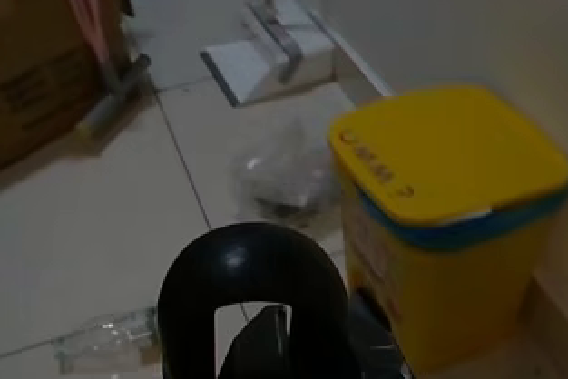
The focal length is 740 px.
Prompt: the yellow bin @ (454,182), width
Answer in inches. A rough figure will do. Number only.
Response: 9

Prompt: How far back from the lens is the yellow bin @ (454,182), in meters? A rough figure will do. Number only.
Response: 0.75

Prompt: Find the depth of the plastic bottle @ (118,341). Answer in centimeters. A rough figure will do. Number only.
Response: 96

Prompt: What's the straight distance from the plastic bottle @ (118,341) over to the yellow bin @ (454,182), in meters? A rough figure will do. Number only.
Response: 0.47

